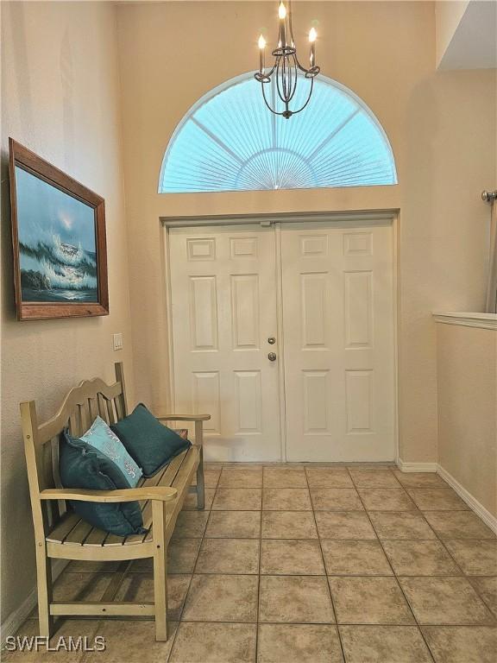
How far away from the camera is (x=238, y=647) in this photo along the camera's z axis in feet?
5.53

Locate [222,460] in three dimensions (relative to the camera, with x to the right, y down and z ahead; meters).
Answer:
(-0.23, 1.12, 3.66)

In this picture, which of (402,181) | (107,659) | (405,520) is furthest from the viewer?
(402,181)

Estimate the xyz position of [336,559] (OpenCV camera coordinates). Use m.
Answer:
(0.47, 1.22, 2.25)

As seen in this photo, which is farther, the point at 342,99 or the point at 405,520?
the point at 342,99

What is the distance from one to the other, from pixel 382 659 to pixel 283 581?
1.87 ft

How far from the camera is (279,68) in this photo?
3426 mm

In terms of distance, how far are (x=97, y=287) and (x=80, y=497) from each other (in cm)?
145

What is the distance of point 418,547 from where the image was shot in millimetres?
2344

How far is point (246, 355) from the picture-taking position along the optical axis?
360 cm

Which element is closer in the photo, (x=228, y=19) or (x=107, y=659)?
(x=107, y=659)

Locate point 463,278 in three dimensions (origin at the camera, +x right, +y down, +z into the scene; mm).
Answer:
(1678, -414, 3293)

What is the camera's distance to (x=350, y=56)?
3.27 meters

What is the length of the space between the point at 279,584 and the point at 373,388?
1.91m

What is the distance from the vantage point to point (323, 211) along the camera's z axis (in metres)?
3.35

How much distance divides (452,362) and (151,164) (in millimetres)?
2764

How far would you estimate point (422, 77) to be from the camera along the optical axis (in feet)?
10.6

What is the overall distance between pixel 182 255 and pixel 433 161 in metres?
2.12

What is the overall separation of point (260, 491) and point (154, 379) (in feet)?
4.08

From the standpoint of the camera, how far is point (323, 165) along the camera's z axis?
339 cm

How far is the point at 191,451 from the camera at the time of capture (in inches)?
106

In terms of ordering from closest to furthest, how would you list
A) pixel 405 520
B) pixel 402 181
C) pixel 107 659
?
pixel 107 659 → pixel 405 520 → pixel 402 181
